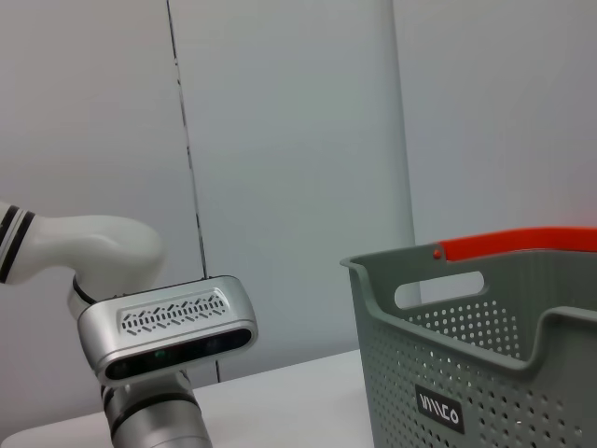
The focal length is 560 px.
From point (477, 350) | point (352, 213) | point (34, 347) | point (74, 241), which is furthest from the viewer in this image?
point (352, 213)

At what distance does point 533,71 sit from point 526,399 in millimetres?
464

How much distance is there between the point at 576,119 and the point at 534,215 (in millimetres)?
126

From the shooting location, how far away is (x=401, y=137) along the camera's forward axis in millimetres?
942

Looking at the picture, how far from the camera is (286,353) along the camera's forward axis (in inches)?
36.54

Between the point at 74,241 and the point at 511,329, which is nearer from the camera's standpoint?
the point at 74,241

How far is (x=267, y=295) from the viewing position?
35.74 inches

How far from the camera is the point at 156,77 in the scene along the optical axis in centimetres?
82.4

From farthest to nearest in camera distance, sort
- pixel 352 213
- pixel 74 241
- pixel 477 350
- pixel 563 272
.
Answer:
pixel 352 213 → pixel 563 272 → pixel 74 241 → pixel 477 350

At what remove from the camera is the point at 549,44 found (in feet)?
2.086

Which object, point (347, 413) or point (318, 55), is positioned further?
point (318, 55)

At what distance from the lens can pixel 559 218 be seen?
64.4cm

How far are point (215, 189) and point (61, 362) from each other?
332 mm

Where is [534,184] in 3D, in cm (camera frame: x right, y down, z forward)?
(27.5, -5.0, 68.1)

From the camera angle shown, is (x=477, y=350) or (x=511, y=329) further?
(x=511, y=329)

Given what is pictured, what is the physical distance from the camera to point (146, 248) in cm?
53.4

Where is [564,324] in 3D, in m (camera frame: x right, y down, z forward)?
(0.129, 0.049, 0.283)

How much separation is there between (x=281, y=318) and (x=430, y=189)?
31.6 cm

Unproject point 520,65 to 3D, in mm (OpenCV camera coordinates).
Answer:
(259, -192, 683)

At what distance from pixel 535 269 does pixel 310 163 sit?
400mm

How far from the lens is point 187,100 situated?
2.754 feet

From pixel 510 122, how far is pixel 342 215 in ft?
1.030

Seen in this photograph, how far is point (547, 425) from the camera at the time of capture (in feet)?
1.014
